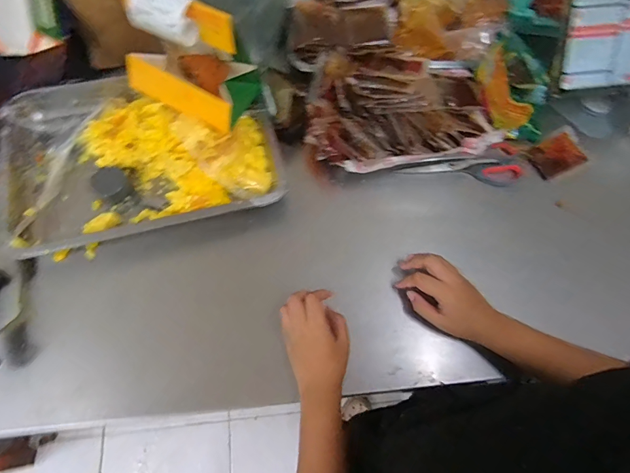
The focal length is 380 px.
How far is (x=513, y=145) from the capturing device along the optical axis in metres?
0.646

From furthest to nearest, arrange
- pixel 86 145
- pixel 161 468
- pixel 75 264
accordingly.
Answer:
1. pixel 161 468
2. pixel 86 145
3. pixel 75 264

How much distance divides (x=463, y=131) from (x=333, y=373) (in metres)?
0.394

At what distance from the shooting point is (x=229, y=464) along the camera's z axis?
3.843 feet

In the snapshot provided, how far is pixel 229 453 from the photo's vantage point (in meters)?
1.182

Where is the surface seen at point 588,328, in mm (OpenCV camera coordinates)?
(375, 126, 532)

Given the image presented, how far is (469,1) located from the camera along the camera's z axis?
0.699 metres

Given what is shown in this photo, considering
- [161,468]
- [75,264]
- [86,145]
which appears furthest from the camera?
[161,468]

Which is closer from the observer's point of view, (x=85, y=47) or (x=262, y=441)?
(x=85, y=47)

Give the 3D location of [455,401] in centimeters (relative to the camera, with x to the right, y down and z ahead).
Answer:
(17.7, 20.9, 48.2)

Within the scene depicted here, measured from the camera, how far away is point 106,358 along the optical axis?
51.1 centimetres

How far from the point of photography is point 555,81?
24.09 inches

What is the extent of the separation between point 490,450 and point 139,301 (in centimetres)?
51.1

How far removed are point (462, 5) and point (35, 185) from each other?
78.5cm

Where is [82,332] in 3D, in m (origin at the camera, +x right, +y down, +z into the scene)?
(-0.325, 0.133, 0.512)

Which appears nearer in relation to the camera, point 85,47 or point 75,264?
point 75,264

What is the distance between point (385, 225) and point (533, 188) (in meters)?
0.247

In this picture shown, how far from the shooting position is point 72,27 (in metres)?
0.582

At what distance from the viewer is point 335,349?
454 millimetres

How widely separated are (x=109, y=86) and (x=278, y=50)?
0.942 ft

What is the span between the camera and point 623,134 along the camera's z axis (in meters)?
0.672

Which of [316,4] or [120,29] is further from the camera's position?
[316,4]

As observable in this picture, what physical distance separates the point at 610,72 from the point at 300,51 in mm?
495
